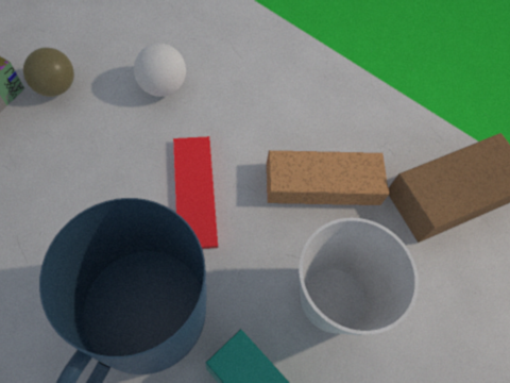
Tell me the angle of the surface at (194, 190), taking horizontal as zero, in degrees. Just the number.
0
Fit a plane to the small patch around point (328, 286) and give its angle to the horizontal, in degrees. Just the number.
0
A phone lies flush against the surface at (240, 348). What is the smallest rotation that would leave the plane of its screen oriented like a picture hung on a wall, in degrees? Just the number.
90
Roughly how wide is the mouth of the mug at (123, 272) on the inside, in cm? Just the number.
9
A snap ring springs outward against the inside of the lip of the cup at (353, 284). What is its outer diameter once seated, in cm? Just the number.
7
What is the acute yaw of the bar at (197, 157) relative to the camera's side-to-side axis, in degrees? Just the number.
84
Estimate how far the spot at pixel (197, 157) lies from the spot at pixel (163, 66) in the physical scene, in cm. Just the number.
8
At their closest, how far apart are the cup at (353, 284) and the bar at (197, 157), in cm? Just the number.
7
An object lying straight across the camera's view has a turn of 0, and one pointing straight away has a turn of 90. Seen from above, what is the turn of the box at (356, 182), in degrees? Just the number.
1
